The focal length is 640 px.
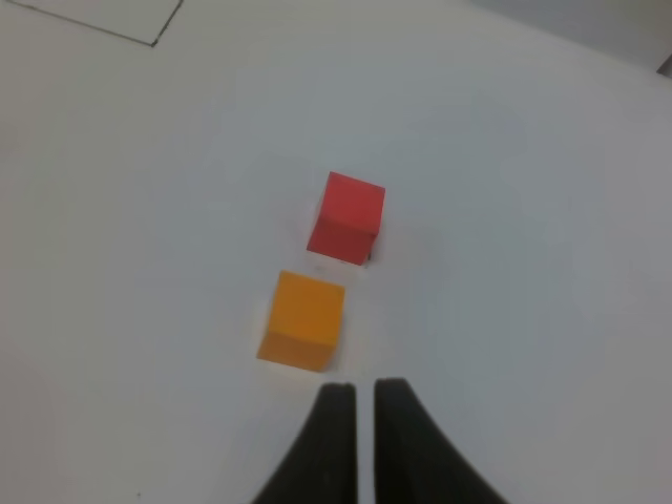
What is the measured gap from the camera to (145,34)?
1.674ft

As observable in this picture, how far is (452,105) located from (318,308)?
28.4 cm

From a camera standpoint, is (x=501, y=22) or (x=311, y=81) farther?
(x=501, y=22)

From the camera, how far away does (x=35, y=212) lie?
15.42 inches

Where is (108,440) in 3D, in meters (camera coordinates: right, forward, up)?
(-0.117, 0.328, -0.095)

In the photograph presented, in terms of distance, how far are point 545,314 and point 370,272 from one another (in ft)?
0.426

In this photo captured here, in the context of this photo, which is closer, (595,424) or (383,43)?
(595,424)

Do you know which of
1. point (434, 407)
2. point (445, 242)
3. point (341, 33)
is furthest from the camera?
point (341, 33)

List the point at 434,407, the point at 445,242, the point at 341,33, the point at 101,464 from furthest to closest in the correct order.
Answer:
the point at 341,33 → the point at 445,242 → the point at 434,407 → the point at 101,464

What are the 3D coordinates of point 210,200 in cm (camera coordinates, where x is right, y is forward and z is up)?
(-8.7, 43.4, 3.6)

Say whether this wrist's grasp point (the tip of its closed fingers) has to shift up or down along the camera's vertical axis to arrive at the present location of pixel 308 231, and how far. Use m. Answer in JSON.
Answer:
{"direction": "up", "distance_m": 0.045}

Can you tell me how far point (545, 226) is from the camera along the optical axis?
1.665ft

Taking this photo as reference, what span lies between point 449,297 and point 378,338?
6.6cm

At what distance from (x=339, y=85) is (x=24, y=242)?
28.0 cm

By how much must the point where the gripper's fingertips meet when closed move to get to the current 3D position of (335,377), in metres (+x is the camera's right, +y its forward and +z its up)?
(-0.004, 0.262, -0.045)

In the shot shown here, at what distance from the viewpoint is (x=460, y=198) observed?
500 mm

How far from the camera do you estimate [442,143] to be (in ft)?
1.746

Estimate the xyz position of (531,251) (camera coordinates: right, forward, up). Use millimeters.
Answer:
(147, 487, 1)

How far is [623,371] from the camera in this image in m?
0.444

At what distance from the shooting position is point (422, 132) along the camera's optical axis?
53.3cm

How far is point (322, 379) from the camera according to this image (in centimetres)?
37.9

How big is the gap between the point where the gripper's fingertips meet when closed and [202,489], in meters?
0.236

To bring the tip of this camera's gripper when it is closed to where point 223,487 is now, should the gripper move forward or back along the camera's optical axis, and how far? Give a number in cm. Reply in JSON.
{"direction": "forward", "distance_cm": 20.9}

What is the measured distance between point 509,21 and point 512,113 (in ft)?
0.492

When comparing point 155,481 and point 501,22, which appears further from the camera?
point 501,22

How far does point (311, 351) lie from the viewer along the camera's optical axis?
358 mm

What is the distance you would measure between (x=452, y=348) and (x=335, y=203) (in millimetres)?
121
